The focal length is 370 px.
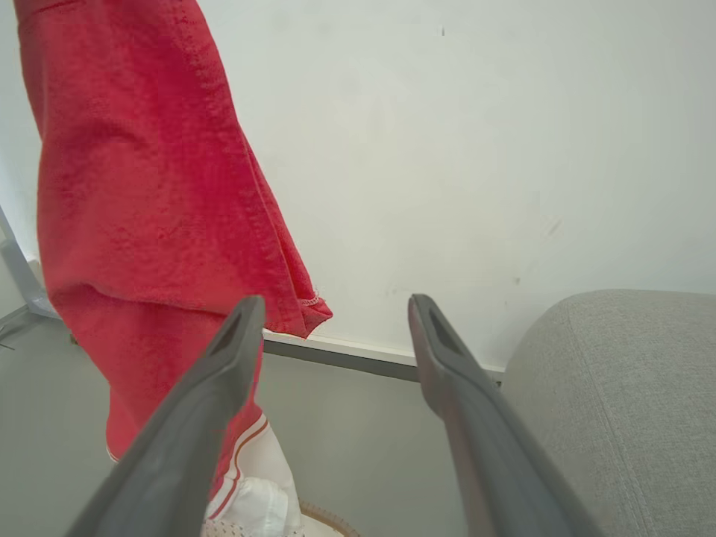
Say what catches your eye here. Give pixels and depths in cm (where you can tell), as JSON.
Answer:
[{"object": "hanging garment", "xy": [148, 187]}, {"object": "seat", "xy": [677, 403], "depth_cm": 25.3}]

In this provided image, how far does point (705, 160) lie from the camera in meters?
0.442

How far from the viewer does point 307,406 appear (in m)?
0.690

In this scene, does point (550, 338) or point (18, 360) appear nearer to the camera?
point (550, 338)

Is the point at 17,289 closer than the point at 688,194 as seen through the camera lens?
No

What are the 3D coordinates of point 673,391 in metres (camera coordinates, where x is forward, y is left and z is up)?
(0.263, -0.239, -0.092)

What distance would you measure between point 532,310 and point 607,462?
0.366m

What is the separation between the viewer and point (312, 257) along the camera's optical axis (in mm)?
666

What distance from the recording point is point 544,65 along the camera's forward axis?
452 millimetres

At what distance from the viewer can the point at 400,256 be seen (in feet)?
2.018

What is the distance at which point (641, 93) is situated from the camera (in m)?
0.434

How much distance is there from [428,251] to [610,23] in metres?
0.350

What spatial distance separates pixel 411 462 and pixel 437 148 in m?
0.495

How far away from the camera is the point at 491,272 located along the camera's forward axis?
58.1cm

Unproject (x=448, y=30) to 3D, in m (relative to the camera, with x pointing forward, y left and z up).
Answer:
(0.465, -0.112, 0.293)

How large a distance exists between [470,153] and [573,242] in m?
0.197

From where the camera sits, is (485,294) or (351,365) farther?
(351,365)

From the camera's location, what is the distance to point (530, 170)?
19.88 inches
